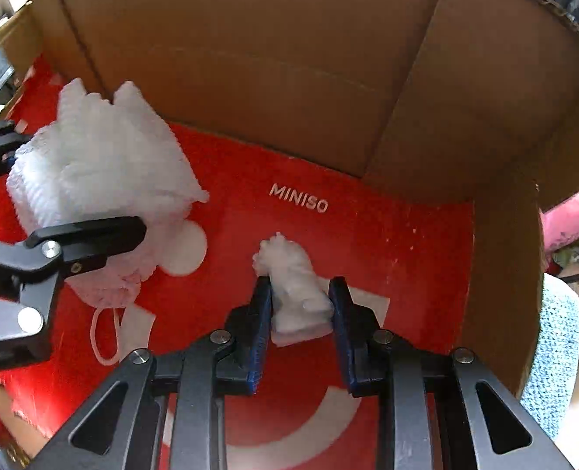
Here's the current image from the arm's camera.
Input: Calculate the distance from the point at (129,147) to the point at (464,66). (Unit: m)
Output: 0.143 m
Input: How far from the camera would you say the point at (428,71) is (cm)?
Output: 7.4 cm
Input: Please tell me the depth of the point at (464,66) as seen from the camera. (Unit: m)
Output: 0.065 m
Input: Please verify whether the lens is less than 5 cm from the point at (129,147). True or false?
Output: false
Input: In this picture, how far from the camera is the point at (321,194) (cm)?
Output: 15.8 cm
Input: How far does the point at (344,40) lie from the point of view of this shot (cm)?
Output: 7.7 cm
